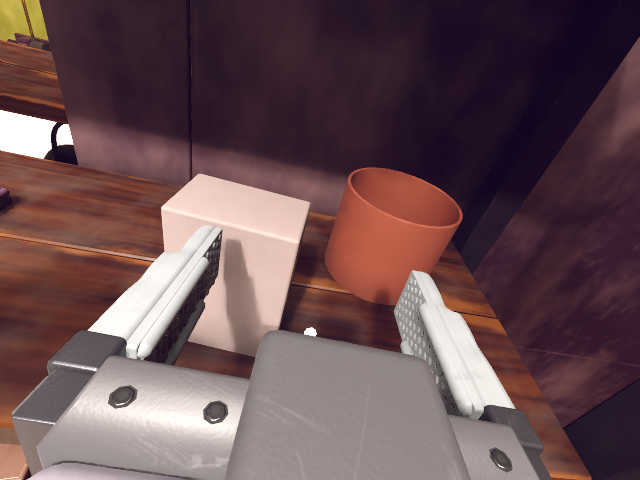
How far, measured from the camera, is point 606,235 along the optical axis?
48.3cm

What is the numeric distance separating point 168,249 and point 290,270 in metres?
0.075

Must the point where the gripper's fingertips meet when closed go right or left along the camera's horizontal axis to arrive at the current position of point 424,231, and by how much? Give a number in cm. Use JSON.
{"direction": "right", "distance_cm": 9.4}

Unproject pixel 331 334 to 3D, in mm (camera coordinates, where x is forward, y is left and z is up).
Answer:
(276, -10, -85)

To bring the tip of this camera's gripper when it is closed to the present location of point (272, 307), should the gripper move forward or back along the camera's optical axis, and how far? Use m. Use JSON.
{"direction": "forward", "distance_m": 0.048}

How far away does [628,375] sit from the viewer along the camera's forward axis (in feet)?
2.356

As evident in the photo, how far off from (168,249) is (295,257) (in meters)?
0.078

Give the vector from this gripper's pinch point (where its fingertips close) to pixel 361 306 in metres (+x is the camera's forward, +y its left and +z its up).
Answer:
(0.155, -0.045, -0.051)

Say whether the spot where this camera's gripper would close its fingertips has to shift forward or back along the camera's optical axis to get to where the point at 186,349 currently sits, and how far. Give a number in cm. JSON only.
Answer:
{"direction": "forward", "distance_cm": 7.6}

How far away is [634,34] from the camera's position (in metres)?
0.287

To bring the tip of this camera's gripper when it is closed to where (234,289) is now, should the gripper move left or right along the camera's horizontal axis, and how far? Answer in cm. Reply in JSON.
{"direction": "left", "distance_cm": 5.2}

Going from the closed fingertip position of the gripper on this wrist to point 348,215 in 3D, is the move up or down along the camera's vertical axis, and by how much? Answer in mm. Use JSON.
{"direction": "up", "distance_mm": 40}

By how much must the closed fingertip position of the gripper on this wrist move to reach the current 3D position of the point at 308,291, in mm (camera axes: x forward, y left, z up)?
(155, 9, -36)

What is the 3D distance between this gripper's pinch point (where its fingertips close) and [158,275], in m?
0.074

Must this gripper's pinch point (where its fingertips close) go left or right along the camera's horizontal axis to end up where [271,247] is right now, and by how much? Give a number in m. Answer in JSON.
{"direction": "left", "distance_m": 0.025}

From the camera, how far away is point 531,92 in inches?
14.26

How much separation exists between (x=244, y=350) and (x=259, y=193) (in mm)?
121

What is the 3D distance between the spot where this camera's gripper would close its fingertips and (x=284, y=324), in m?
0.133

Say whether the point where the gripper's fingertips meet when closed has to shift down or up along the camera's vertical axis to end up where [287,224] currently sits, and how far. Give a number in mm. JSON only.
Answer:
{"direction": "up", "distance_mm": 26}

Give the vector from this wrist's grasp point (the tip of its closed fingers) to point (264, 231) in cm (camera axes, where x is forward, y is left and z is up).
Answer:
(1.6, 2.8, 2.1)
